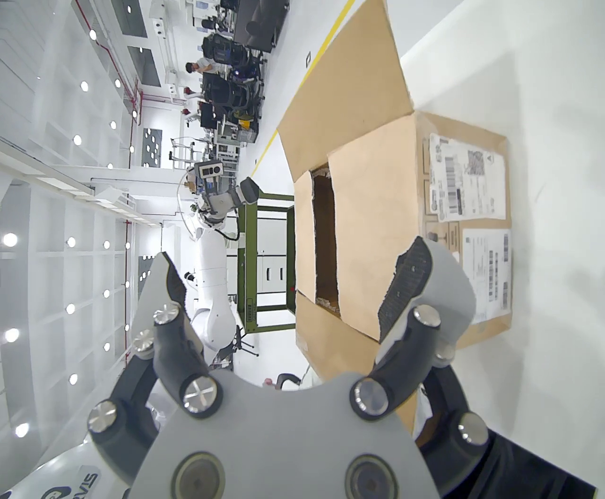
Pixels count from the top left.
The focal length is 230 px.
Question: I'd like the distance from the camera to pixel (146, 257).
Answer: About 22.0 feet.

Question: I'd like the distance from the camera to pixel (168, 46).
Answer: About 15.3 feet.

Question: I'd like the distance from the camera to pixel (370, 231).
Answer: About 0.8 feet.

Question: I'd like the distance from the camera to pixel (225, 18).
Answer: About 10.0 feet.

